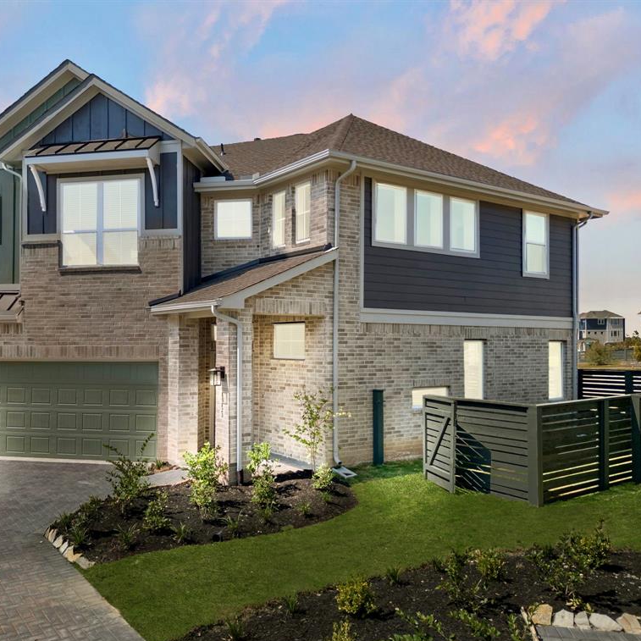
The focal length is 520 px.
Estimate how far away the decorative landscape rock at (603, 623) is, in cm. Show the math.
Edge pixels: (589, 620), (622, 627)
Physical size ≈ 30.1 cm
Size in the image = sqrt((622 - 589)^2 + (627 - 620)^2) = 34 px
Distance from the camera = focal length * physical size / size in the image = 520 * 30.1 / 34 = 460.4 cm
